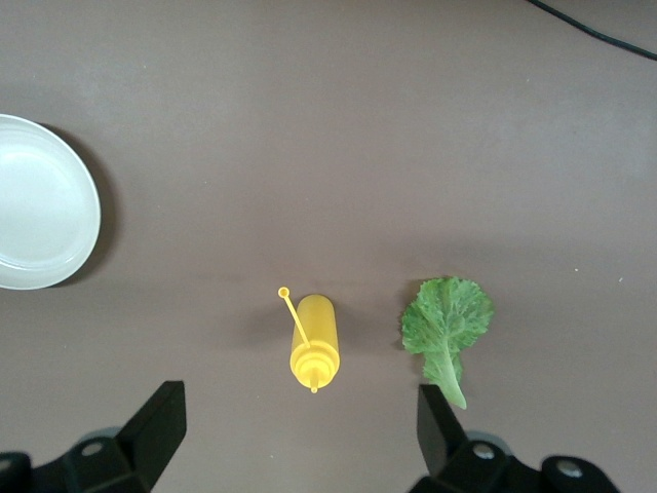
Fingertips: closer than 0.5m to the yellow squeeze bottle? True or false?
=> True
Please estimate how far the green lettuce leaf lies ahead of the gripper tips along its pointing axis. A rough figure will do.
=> 0.33m
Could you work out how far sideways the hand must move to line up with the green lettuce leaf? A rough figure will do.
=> Right 0.16m
